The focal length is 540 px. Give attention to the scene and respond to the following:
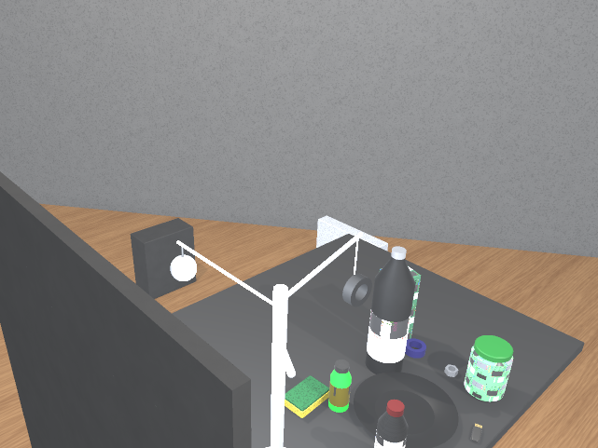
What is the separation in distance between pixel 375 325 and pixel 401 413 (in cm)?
27.5

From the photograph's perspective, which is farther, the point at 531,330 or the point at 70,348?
the point at 531,330

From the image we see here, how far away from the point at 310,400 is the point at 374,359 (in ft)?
0.632

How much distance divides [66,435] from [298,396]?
1.509 feet

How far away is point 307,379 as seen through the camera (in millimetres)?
1203

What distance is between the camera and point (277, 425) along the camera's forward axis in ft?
3.083

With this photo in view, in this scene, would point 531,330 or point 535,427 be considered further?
point 535,427

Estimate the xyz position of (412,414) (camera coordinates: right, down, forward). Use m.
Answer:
(0.239, 0.403, 1.154)

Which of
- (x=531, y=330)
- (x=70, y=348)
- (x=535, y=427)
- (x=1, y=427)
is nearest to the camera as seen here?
(x=70, y=348)

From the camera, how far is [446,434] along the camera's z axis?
43.29 inches

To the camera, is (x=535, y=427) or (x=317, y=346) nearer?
(x=317, y=346)

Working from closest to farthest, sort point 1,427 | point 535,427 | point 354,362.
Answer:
point 354,362 < point 1,427 < point 535,427

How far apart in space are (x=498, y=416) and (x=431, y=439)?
0.178m

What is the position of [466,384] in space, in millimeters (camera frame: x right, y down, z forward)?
(372, 357, 1223)

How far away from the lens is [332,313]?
1.473 metres

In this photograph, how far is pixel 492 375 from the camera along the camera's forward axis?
116.6cm

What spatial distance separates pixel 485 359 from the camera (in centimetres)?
116.3

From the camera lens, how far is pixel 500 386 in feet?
3.876

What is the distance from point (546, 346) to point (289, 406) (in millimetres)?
684

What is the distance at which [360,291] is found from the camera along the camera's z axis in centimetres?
97.5

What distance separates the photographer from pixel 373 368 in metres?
1.264

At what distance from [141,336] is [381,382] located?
79.6 centimetres

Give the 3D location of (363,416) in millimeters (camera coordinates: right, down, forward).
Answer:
(133, 400, 1131)
